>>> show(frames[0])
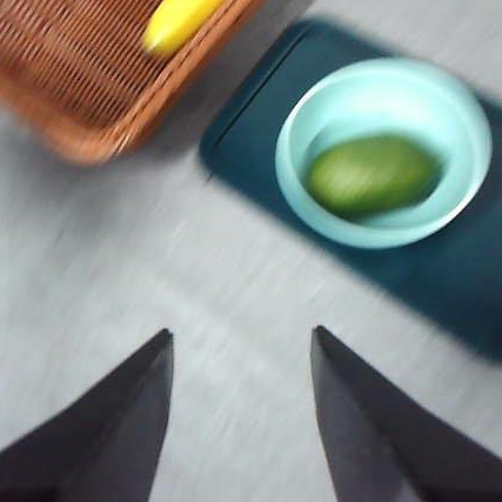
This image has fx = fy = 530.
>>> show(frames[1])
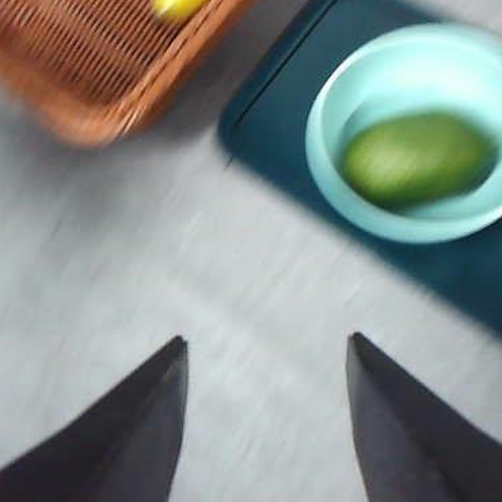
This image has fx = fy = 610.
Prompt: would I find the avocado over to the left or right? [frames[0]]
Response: right

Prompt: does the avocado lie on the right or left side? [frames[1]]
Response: right

